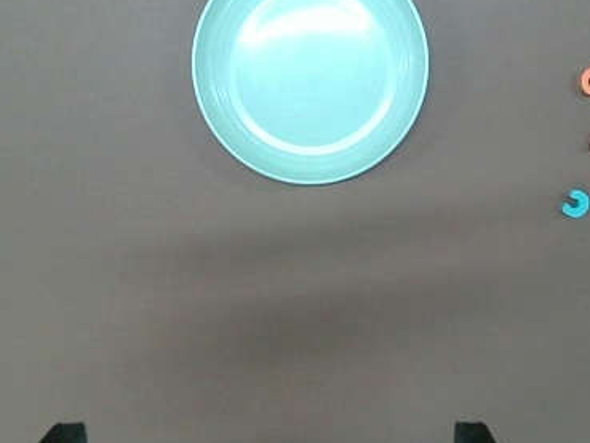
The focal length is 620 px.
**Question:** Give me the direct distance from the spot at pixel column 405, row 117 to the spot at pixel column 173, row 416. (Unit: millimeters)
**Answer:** 361

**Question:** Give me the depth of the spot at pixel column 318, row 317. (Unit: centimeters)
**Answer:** 58.5

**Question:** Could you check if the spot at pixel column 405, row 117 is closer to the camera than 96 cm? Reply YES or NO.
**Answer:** YES

